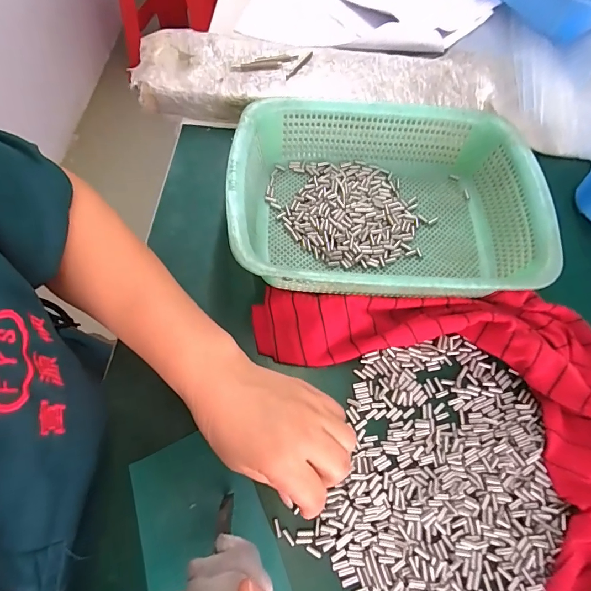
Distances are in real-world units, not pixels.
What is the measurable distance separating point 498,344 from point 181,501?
1.036ft

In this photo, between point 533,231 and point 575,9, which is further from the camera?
point 575,9

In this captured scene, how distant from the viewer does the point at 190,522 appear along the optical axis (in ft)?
1.04

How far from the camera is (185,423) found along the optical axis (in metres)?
0.35

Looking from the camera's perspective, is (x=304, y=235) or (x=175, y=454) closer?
(x=175, y=454)

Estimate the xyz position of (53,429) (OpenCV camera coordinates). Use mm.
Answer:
(-127, 70, 206)

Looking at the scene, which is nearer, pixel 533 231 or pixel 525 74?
pixel 533 231

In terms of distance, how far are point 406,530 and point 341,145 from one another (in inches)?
15.39

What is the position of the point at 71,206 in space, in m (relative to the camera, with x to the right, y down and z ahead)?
(-0.172, -0.069, 0.302)

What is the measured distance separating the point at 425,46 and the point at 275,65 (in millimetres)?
235

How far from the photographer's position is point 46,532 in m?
0.20

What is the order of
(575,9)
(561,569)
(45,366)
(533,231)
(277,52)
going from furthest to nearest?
(575,9) > (277,52) > (533,231) > (561,569) > (45,366)

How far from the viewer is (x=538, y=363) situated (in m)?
0.36

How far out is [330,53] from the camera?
50.8cm

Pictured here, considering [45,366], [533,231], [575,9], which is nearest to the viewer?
[45,366]

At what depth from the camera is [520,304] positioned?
15.78 inches

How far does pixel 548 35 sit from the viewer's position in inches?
23.84

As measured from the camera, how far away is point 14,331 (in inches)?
7.87

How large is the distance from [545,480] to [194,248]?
1.283 feet

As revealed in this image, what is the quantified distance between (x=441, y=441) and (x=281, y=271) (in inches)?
8.23

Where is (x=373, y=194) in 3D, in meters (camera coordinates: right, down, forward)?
(0.089, -0.115, 0.449)

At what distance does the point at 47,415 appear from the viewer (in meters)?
0.20

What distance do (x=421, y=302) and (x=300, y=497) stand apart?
0.21 meters
